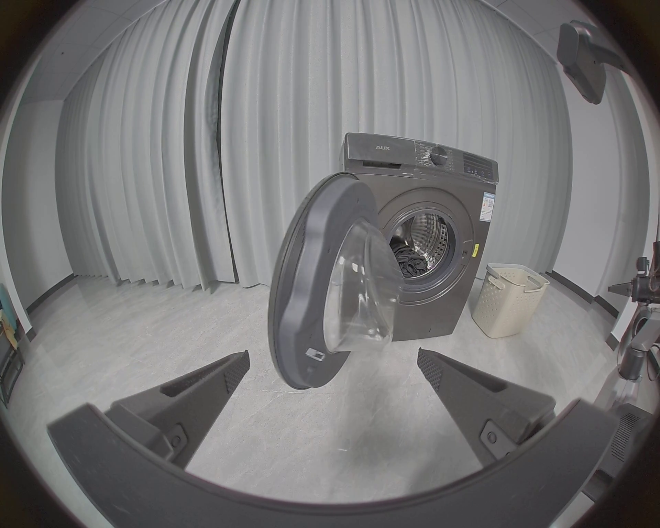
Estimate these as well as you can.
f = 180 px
1. Who's farther from the camera here, pixel (360, 427) or pixel (265, 354)?
Options: pixel (360, 427) | pixel (265, 354)
pixel (265, 354)
2. Depth estimate for pixel (447, 122), please.
Options: 130.0 cm | 52.3 cm | 82.4 cm | 33.2 cm
82.4 cm
3. What's the straight distance from pixel (385, 360) over to pixel (447, 122)?
Options: 143.6 cm | 647.5 cm | 67.6 cm | 304.9 cm
143.6 cm
